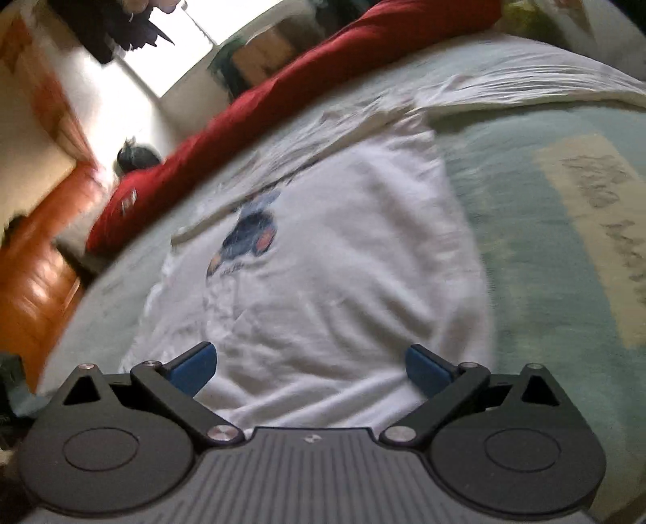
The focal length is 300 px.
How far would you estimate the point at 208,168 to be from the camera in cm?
79.8

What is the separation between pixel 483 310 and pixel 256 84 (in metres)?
1.957

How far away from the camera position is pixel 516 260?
15.0 cm

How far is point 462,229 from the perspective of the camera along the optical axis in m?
0.185

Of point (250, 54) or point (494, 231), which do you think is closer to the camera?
point (494, 231)

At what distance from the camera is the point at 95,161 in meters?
1.451

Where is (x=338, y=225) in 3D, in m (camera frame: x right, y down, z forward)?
(0.023, -0.047, 0.265)

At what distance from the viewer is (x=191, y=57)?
74.72 inches

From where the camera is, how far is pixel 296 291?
242 mm

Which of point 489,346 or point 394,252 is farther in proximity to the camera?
point 394,252

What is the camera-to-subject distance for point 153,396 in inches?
2.73

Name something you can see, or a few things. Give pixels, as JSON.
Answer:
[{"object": "cream strip", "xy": [598, 226]}]

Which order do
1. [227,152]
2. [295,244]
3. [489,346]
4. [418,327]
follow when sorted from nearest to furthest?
[489,346], [418,327], [295,244], [227,152]

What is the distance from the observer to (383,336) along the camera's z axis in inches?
6.82

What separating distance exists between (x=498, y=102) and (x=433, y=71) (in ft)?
0.826

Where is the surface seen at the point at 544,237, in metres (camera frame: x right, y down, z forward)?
(0.144, -0.026, 0.145)

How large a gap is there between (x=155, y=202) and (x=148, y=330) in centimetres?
69.7

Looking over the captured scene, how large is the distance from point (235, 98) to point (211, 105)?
687mm
